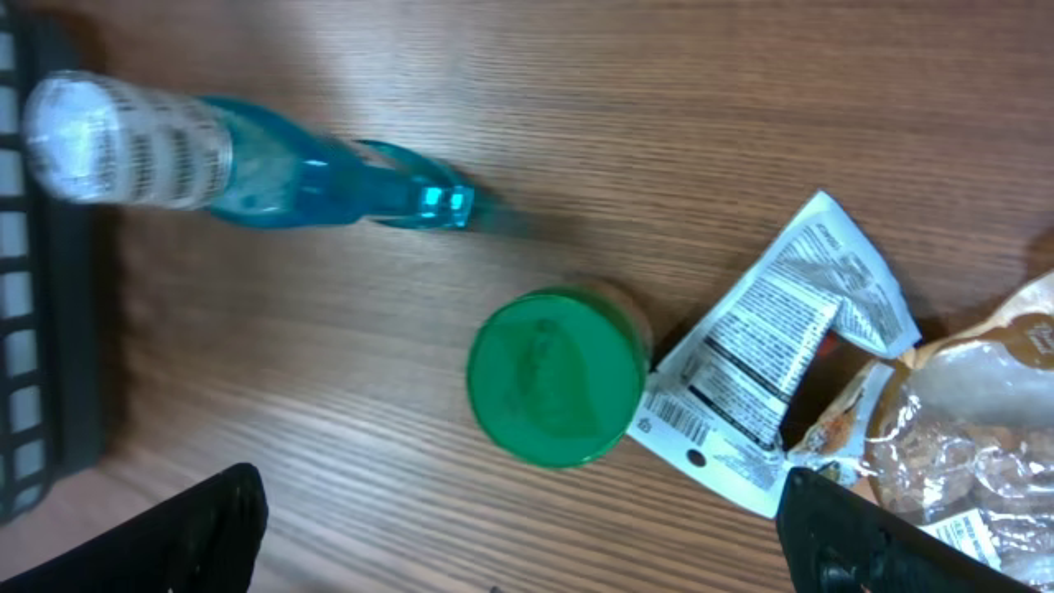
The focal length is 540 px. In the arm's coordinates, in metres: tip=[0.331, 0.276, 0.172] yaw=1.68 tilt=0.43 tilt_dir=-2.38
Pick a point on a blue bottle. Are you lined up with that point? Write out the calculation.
Blue bottle: at (134, 145)
Spot straight below the gripper: (599, 368)
Offset right in the image ≈ -0.102 m
Offset up in the image ≈ 0.068 m
Image right, in the arm's axes = (cos(yaw), sin(yaw)) = (cos(1.68), sin(1.68)) = (-0.109, 0.994)
Image up, in the arm's axes = (-sin(yaw), cos(yaw)) = (-0.994, -0.109)
Move = offset right · image right + offset up · image up = -0.102 · (-0.109, 0.994) + 0.068 · (-0.994, -0.109) = (-0.056, -0.109) m
New position = tip + move = (0.331, 0.276) + (-0.056, -0.109) = (0.275, 0.167) m
Distance to move = √((-0.056)² + (-0.109)²) = 0.123 m
Lined up (within 0.02 m)? 0.123 ≥ 0.02, so no
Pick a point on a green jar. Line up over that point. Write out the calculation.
Green jar: at (562, 348)
Spot straight below the gripper: (599, 368)
Offset right in the image ≈ -0.013 m
Offset up in the image ≈ 0.006 m
Image right, in the arm's axes = (cos(yaw), sin(yaw)) = (cos(1.68), sin(1.68)) = (-0.109, 0.994)
Image up, in the arm's axes = (-sin(yaw), cos(yaw)) = (-0.994, -0.109)
Move = offset right · image right + offset up · image up = -0.013 · (-0.109, 0.994) + 0.006 · (-0.994, -0.109) = (-0.005, -0.014) m
New position = tip + move = (0.331, 0.276) + (-0.005, -0.014) = (0.326, 0.262) m
Distance to move = √((-0.005)² + (-0.014)²) = 0.015 m
Already lined up (within 0.02 m)? 0.015 < 0.02, so yes
